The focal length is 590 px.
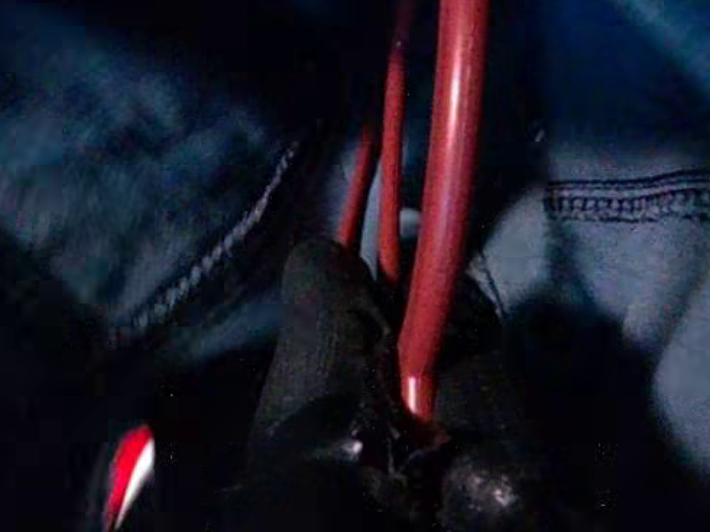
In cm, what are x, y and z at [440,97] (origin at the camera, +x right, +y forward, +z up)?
(0.9, 5.8, 1.7)

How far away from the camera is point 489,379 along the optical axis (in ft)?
0.219

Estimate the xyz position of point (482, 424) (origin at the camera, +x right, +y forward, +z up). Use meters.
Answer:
(0.013, 0.063, -0.017)

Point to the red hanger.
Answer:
[448,148]

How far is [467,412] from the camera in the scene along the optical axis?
0.211ft

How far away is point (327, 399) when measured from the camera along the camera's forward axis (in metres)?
0.062

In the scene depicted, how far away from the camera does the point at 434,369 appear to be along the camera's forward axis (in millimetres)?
66

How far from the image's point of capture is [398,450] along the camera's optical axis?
63 mm

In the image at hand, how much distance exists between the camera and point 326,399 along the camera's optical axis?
6.3 cm

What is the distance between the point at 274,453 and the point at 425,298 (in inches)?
0.89

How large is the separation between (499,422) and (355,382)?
0.052 feet

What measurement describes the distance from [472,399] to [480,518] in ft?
0.039

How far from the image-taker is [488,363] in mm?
68

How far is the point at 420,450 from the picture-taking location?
2.56 inches
